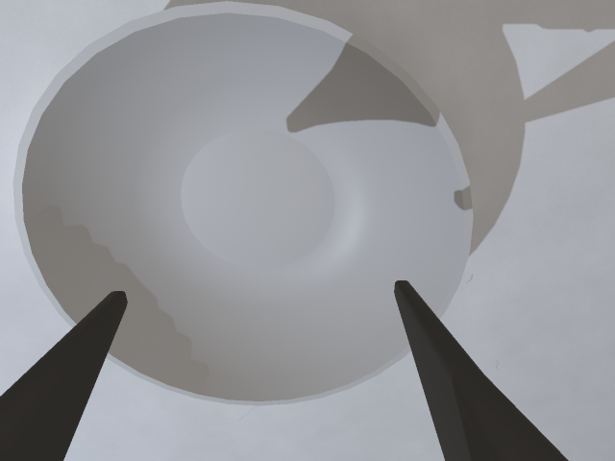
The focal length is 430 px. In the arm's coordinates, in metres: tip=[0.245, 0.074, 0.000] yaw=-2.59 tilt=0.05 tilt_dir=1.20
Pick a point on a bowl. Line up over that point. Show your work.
Bowl: at (242, 201)
Where the gripper would land: (276, 191)
Error right in the picture: about -0.016 m
Error up in the picture: about -0.005 m
Picture right, in the arm's axes = (cos(yaw), sin(yaw)) = (cos(-2.59), sin(-2.59)) = (-0.852, -0.524)
Picture up, in the arm's axes = (-sin(yaw), cos(yaw)) = (0.524, -0.852)
Move = error right * picture right + error up * picture up = -0.016 * (-0.852, -0.524) + (-0.005) * (0.524, -0.852) = (0.011, 0.013) m
Goal = tip + move = (0.245, 0.074) + (0.011, 0.013) = (0.256, 0.087) m
Distance to move = sqrt(0.011^2 + 0.013^2) = 0.017 m
Already lined up (within 0.02 m)? 0.017 < 0.02, so yes
